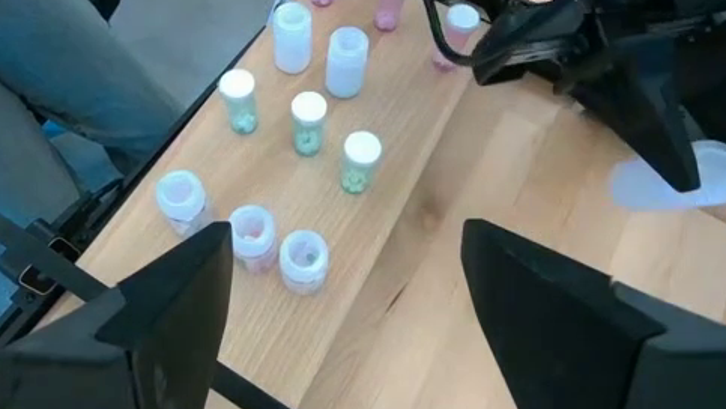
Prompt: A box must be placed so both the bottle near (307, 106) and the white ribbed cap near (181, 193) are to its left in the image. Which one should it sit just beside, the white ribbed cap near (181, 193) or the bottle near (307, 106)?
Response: the bottle

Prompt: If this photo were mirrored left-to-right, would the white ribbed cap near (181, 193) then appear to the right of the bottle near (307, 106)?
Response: yes

